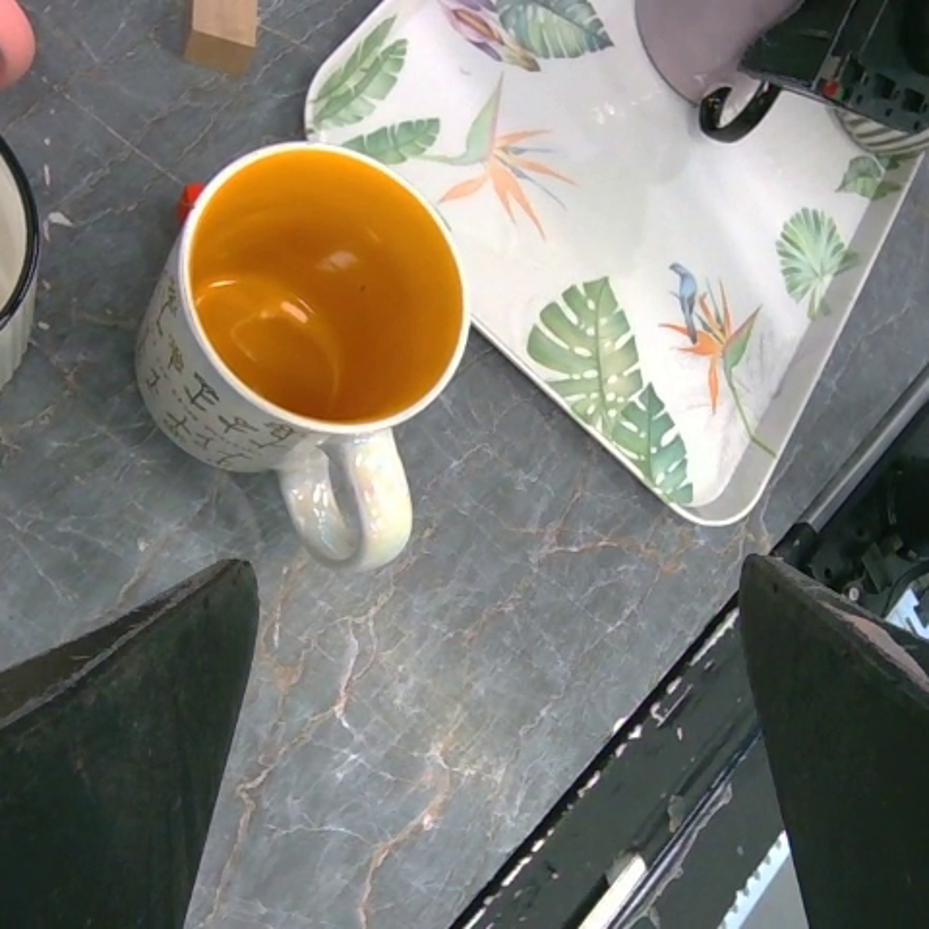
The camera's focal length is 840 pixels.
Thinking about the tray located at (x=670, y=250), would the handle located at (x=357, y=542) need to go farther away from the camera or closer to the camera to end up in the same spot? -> Farther
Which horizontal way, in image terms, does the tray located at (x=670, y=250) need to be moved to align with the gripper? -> Left
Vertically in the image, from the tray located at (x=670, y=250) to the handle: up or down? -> Down
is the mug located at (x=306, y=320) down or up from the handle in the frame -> Up
